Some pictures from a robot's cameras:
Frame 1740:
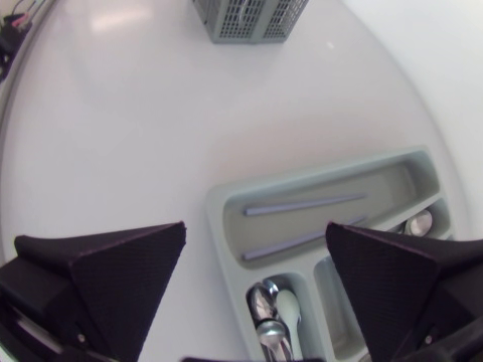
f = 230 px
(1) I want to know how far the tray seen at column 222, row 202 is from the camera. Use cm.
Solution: Approximately 20.5 cm.
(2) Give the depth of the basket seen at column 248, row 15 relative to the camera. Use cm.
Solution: About 27.5 cm.
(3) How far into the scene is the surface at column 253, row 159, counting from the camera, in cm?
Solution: Maybe 26.4 cm.
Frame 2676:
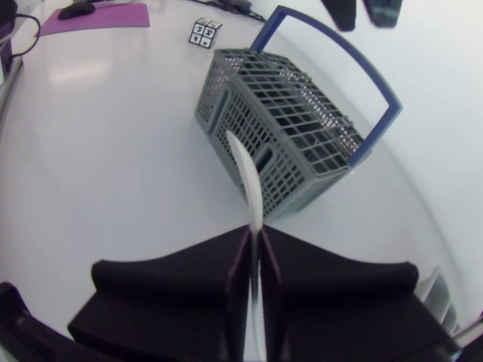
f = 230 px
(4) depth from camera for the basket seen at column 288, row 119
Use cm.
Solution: The camera is 23.5 cm from the basket seen at column 288, row 119.
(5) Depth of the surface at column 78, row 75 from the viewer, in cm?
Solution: Approximately 30.8 cm.
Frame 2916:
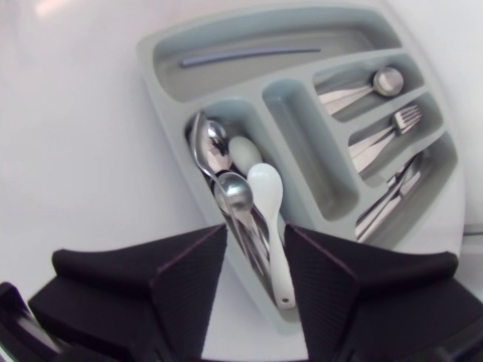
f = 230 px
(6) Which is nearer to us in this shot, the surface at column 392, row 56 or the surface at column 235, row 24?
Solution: Closer: the surface at column 235, row 24
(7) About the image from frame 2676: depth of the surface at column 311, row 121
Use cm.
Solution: Roughly 25.6 cm.
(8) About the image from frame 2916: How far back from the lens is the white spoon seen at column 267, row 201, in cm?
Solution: 17.7 cm, roughly.
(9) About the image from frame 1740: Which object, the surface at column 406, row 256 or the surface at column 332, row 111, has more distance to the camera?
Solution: It's the surface at column 332, row 111.
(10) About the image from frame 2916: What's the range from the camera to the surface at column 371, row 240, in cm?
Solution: About 20.9 cm.
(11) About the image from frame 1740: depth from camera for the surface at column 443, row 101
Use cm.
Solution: The depth is 40.1 cm.
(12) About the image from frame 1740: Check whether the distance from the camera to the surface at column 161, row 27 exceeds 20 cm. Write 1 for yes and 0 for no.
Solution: 1
